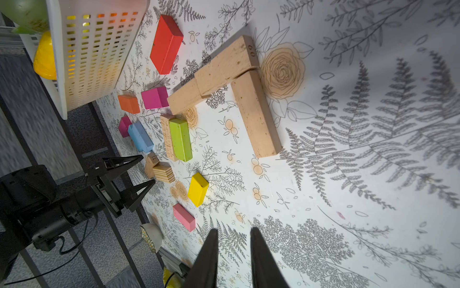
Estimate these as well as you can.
| forward distance from fingertips along the approach axis to the pink block at (182, 215) | 185 mm |
| the tan wood block at (246, 86) alignment move from the tool axis | Right: 12 mm, up: 66 mm |
| fingertip plane to the tan wood block at (246, 86) | 94 mm |
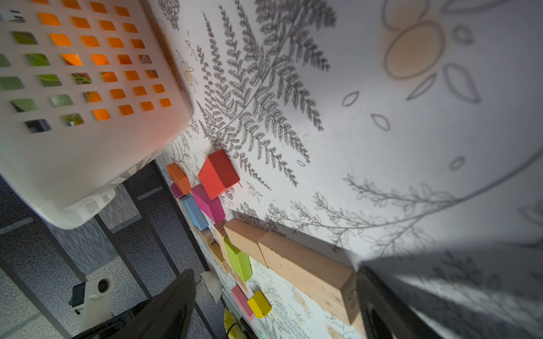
| forward distance from fingertips along the approach axis to the plain tan block at (323, 278) | 6 mm |
| the red block at (217, 174) alignment move from the tool axis | Left: 47 mm, up: 16 mm |
| fingertip plane to the red block at (217, 174) | 75 mm |
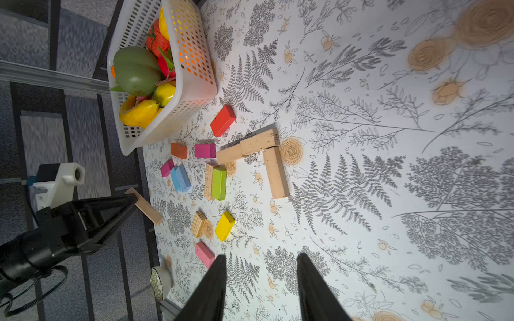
| forward distance from fingertips along the approach axis to the tan wood block at (266, 139) | 211 mm |
| fingertip plane to the pink block at (202, 252) | 236 mm |
